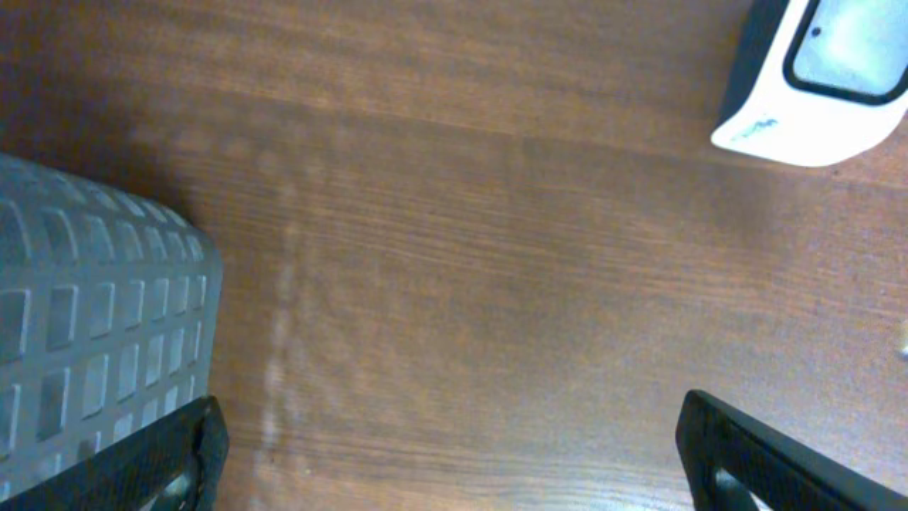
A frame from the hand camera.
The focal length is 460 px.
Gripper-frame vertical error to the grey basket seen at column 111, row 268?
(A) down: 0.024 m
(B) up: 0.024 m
A
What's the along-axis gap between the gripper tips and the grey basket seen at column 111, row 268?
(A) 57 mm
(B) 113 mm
B
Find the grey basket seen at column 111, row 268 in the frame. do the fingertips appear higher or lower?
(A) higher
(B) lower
B
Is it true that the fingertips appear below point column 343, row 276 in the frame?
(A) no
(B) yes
B
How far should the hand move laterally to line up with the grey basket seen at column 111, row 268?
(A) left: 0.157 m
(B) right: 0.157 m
A
